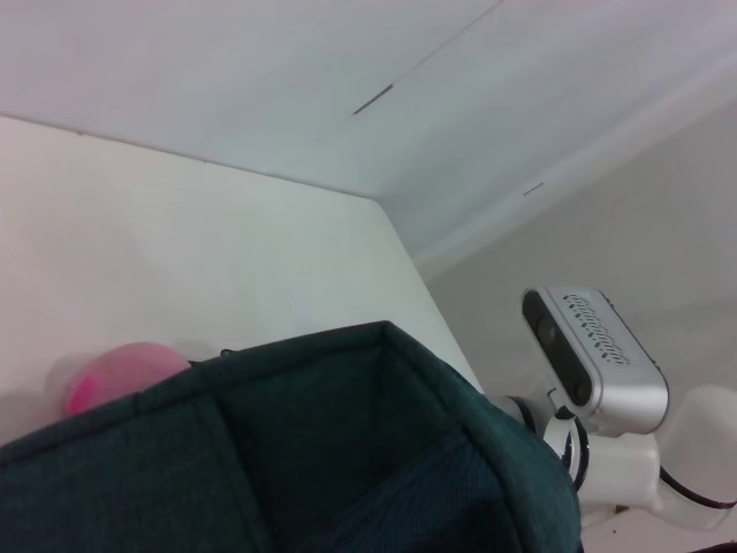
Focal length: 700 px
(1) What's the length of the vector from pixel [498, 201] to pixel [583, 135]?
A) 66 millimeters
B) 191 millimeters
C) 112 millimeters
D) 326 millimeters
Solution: B
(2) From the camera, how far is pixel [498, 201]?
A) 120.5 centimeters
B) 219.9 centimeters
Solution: A
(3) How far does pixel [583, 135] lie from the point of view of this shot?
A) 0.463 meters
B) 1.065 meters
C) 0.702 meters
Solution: B
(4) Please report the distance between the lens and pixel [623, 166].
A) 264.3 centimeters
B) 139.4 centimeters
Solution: B
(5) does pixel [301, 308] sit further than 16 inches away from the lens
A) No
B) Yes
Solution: B
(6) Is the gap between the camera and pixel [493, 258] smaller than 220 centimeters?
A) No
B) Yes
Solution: B
